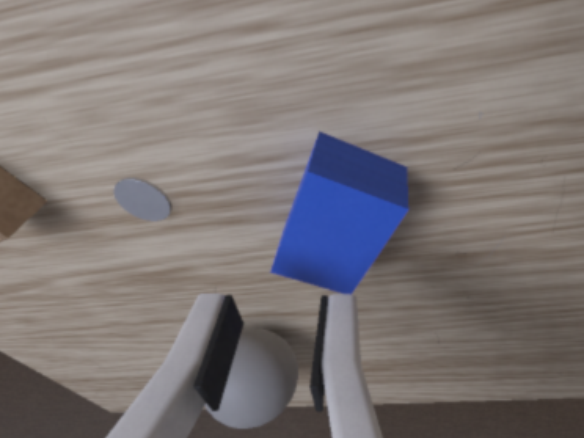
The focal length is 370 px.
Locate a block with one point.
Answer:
(341, 215)

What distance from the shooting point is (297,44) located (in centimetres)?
12.3

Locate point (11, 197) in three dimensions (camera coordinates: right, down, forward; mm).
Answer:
(-111, -7, 186)

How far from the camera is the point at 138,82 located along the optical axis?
146mm

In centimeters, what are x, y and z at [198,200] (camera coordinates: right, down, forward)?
(-3.7, -0.7, 17.8)

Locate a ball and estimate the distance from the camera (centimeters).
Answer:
(258, 380), 20.3 centimeters

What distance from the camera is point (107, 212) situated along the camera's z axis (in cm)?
19.6

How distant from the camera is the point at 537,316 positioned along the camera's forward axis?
0.604ft

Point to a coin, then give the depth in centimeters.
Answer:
[142, 198], 18.2 centimeters

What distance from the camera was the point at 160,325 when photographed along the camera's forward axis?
0.263 metres

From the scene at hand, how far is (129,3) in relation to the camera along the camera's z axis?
0.129 meters

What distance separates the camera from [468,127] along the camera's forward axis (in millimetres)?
125

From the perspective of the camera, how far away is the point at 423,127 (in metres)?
0.130
